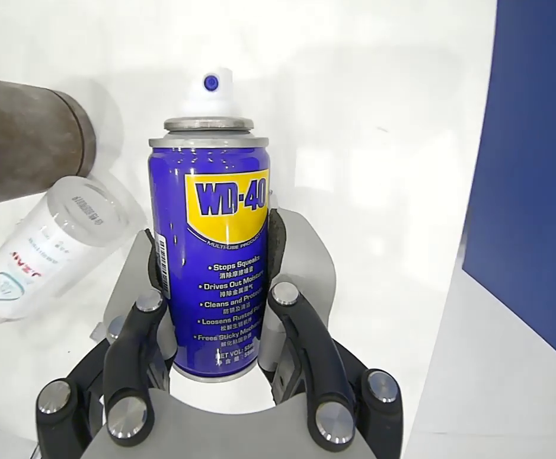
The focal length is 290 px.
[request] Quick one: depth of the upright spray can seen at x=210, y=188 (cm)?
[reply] roughly 8.2 cm
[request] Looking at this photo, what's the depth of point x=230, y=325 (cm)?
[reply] roughly 9.8 cm
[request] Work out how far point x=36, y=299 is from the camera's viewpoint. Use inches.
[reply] roughly 5.2 in
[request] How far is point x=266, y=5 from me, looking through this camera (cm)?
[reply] roughly 11.6 cm
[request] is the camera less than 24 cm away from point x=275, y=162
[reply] yes
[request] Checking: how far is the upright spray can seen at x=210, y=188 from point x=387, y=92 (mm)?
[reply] roughly 91 mm
